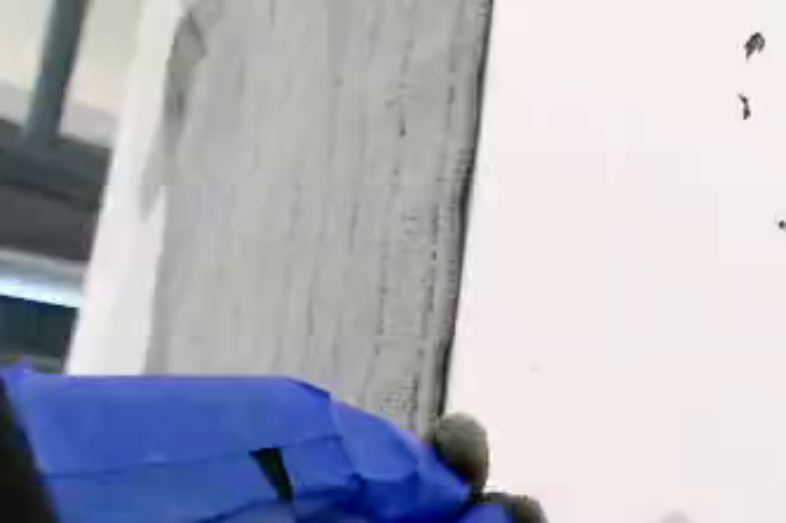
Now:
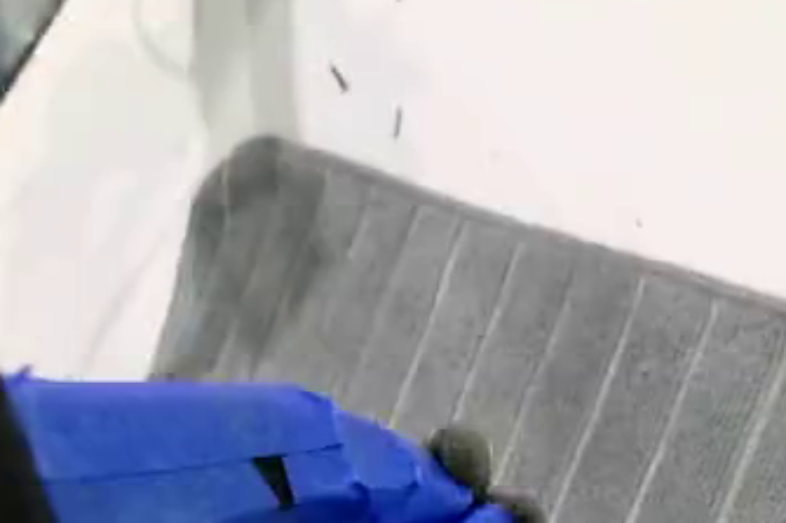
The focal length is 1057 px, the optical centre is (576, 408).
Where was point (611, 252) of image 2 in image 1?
out of view
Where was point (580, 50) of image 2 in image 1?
out of view
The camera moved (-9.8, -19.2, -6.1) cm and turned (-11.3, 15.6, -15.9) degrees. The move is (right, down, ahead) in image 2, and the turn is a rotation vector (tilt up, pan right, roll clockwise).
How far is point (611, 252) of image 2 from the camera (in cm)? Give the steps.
Same point in image 1: out of view, so can't triangulate
Depth by eye ~ 27.2 cm
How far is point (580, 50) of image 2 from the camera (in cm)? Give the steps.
Same point in image 1: out of view, so can't triangulate
Depth by eye ~ 28.4 cm
